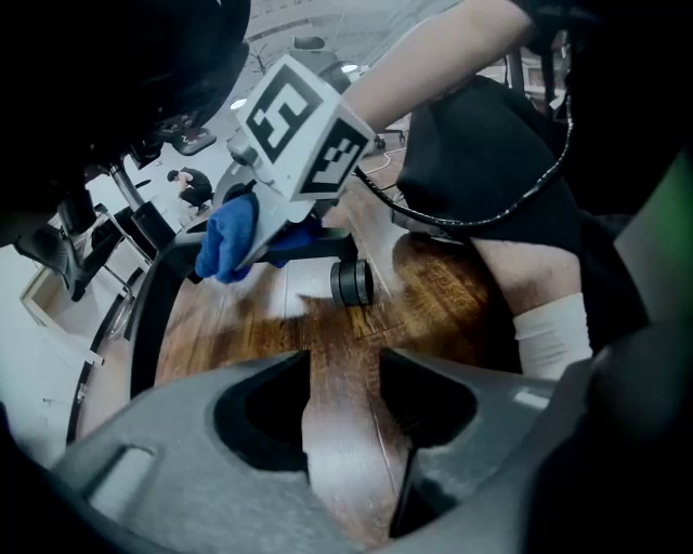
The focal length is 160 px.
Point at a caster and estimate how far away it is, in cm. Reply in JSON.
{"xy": [351, 280], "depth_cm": 19.1}
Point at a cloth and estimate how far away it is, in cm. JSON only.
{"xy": [229, 238], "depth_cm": 11.7}
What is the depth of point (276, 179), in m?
0.09
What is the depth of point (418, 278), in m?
0.23
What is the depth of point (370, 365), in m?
0.17
